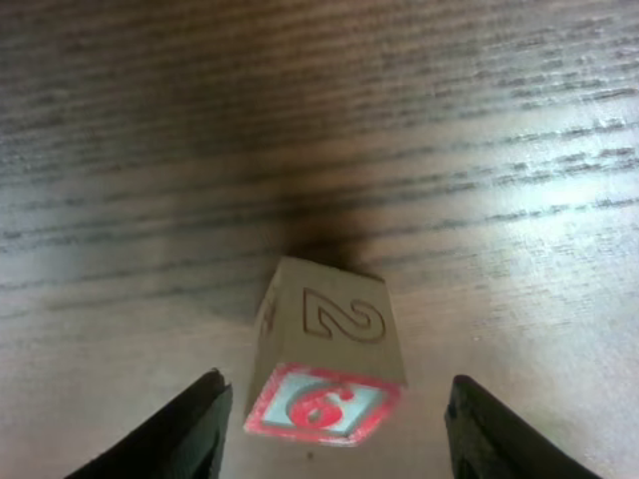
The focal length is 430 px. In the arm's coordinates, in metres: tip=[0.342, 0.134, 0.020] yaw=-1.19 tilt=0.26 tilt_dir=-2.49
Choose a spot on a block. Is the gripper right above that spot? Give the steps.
Block: at (329, 381)
Spot straight below the gripper: (334, 396)
Error right in the image: about -0.001 m
Error up in the image: about 0.010 m
Image right, in the arm's axes = (cos(yaw), sin(yaw)) = (cos(-1.19), sin(-1.19)) = (0.372, -0.928)
Image up, in the arm's axes = (-sin(yaw), cos(yaw)) = (0.928, 0.372)
Move = error right * image right + error up * image up = -0.001 * (0.372, -0.928) + 0.010 * (0.928, 0.372) = (0.009, 0.005) m
Target = tip + move = (0.342, 0.134) + (0.009, 0.005) = (0.351, 0.139) m
Distance to move = sqrt(0.009^2 + 0.005^2) = 0.010 m
Lined up (within 0.02 m)? 0.010 < 0.02, so yes
